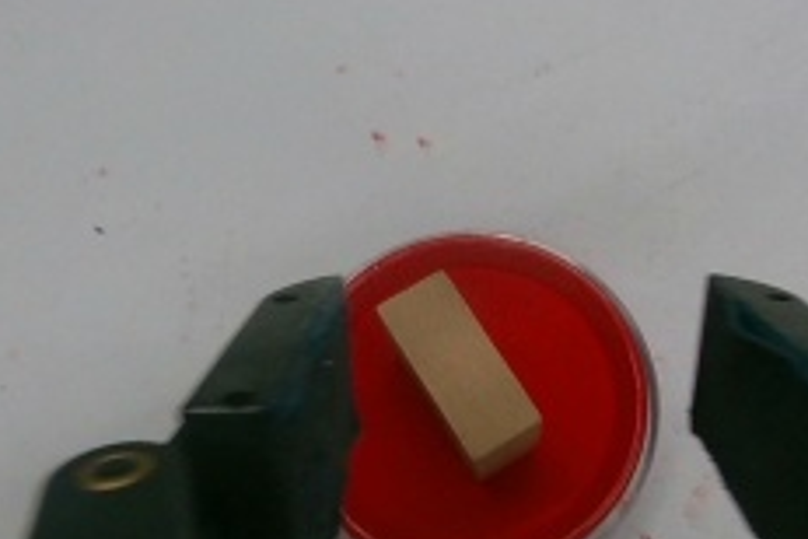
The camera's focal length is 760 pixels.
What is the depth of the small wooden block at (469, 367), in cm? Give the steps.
Actual size ≈ 1.5 cm
Endpoints: (428, 394), (496, 351)
Size in the image = √((496 − 428)² + (394 − 351)²) = 80 px
Distance = focal length × actual size / size in the image = 760 × 1.5 / 80 = 14.2 cm
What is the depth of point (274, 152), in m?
0.20
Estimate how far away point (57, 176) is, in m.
0.20
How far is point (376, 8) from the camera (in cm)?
21.0
